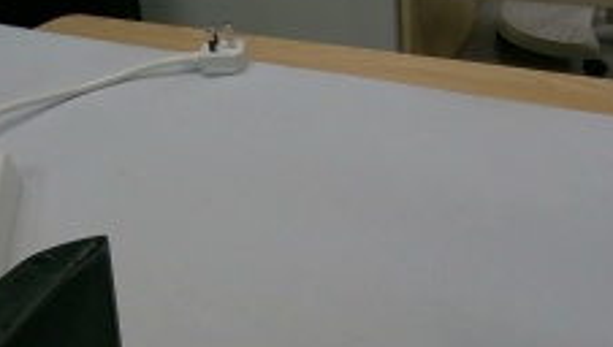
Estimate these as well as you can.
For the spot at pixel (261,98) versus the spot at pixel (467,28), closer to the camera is the spot at pixel (261,98).
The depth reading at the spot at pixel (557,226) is 29.3 centimetres.
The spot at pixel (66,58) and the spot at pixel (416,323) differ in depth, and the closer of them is the spot at pixel (416,323).
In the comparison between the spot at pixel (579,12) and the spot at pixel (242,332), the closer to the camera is the spot at pixel (242,332).
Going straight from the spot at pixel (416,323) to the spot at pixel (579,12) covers 182.3 centimetres.
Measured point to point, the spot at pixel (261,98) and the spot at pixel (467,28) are 165.5 centimetres apart.
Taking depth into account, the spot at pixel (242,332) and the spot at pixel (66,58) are 41.0 centimetres apart.
